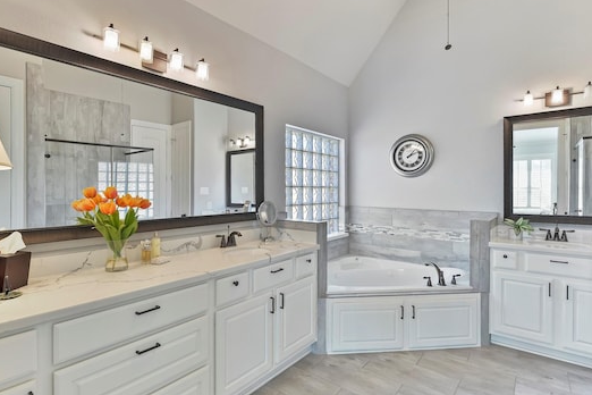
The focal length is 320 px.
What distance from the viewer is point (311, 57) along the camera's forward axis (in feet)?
11.5

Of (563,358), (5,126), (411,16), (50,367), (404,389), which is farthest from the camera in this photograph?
(411,16)

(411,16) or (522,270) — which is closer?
(522,270)

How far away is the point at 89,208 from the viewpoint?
157cm

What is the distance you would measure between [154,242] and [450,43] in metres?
3.77

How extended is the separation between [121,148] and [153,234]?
0.61 m

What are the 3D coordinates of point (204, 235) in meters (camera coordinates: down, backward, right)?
(0.30, -2.50, -0.73)

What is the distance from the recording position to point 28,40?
1.56 meters

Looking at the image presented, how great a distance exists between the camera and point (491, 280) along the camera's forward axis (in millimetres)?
3008

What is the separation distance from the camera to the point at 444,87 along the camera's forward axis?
3768mm

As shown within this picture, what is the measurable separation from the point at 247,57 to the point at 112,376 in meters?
2.56

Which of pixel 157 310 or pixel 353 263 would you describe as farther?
pixel 353 263

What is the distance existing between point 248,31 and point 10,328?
2.68 metres

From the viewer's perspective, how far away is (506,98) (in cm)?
345

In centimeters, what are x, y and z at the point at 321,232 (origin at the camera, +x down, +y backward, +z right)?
(29, -272, 21)

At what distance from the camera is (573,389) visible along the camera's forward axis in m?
2.40

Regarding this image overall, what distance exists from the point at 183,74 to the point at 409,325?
2.79 meters

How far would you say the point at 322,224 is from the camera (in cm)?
273

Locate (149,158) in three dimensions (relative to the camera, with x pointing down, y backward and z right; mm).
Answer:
(-270, -2116, -1012)

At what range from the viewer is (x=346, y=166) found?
4.39 m

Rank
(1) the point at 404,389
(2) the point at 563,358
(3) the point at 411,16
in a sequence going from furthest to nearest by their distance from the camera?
(3) the point at 411,16 → (2) the point at 563,358 → (1) the point at 404,389

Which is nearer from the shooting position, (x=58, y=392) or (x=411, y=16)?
(x=58, y=392)

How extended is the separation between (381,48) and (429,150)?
4.79 feet
